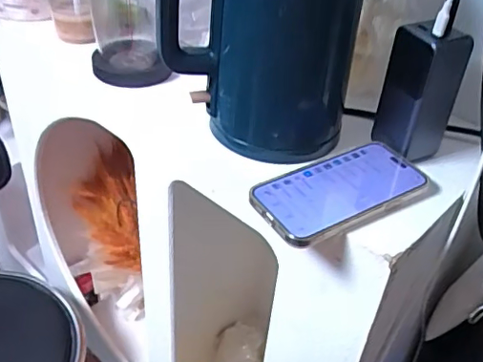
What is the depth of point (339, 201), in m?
0.484
